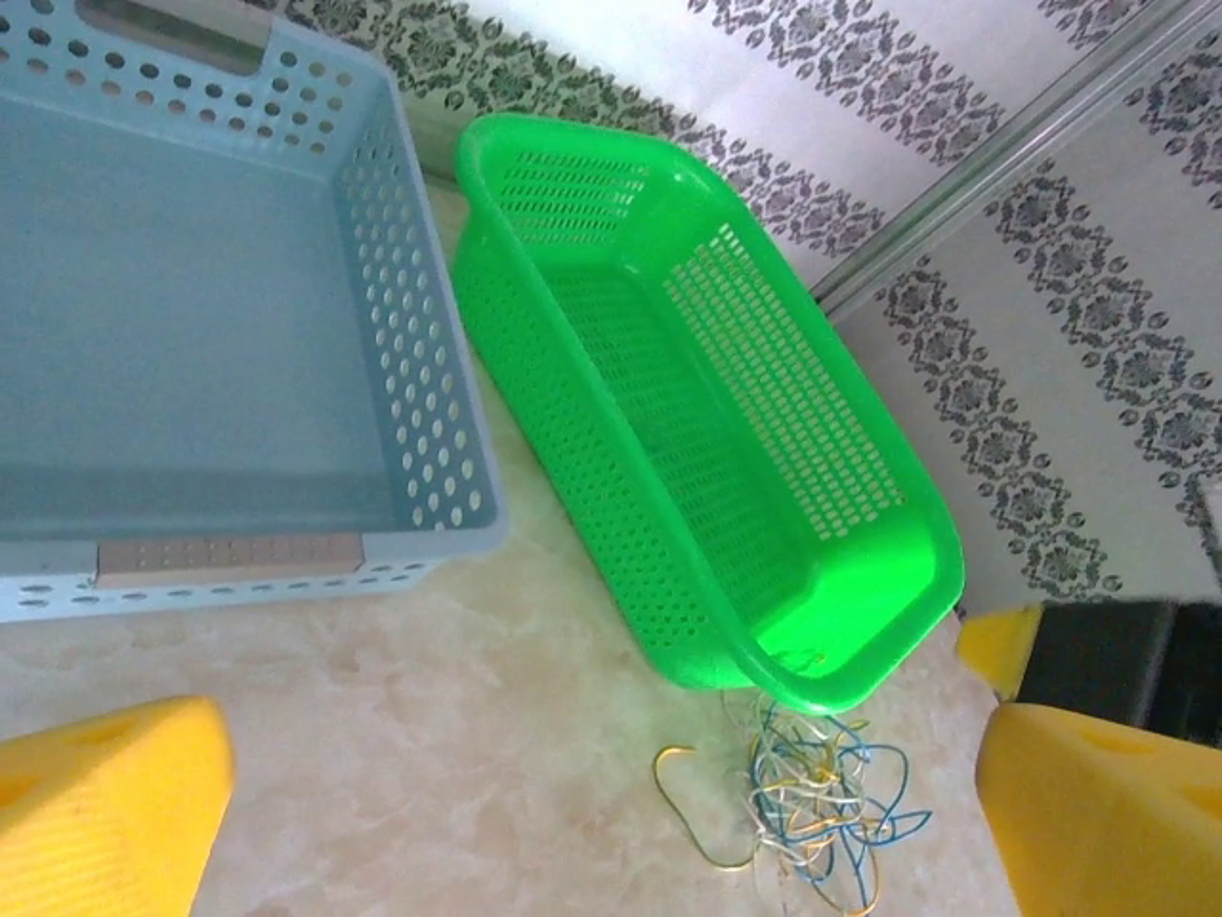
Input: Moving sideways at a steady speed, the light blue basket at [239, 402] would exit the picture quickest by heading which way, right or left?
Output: Left
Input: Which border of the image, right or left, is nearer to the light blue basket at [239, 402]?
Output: Left
